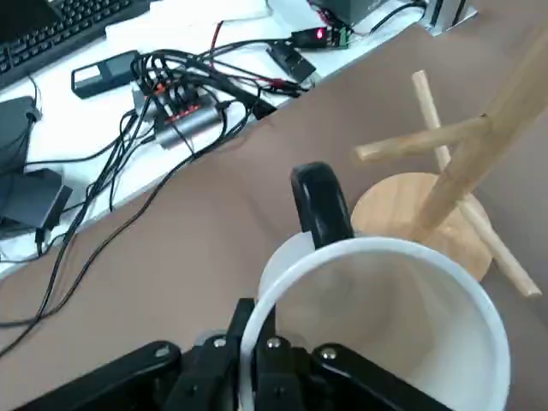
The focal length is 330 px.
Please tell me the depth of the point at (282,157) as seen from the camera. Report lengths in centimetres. 44.1
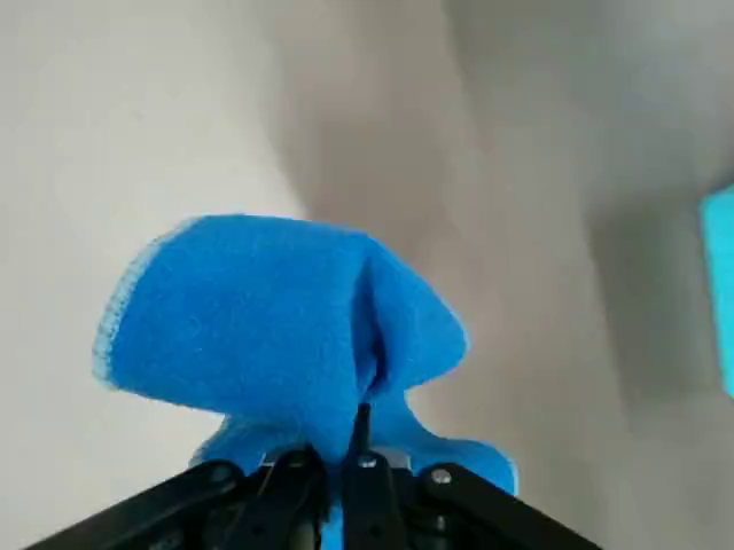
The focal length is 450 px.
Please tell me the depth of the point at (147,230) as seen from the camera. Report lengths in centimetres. 35.6
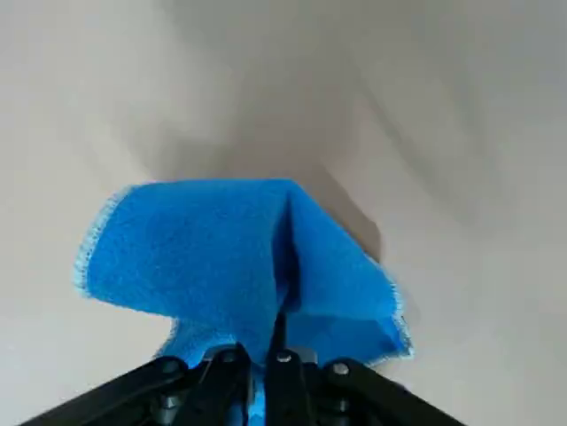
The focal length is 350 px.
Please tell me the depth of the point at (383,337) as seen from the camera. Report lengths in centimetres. 16.7
